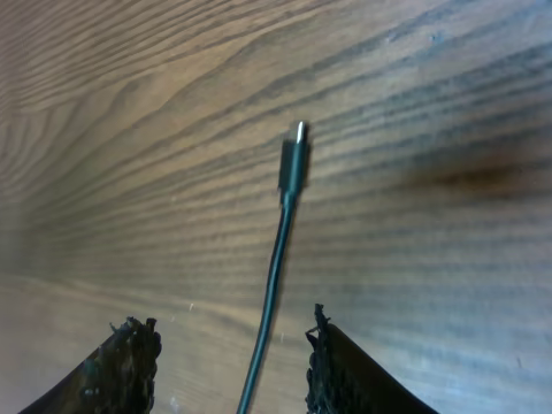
<question>Judge whether the point at (148, 181) lies more than 10 inches away from the camera. Return a boolean.</question>
<answer>False</answer>
<question>Judge whether the point at (237, 350) lies more than 4 inches away from the camera. Return a boolean.</question>
<answer>True</answer>
<question>Judge whether the point at (46, 91) lies more than 12 inches away from the camera. Return a boolean.</question>
<answer>False</answer>
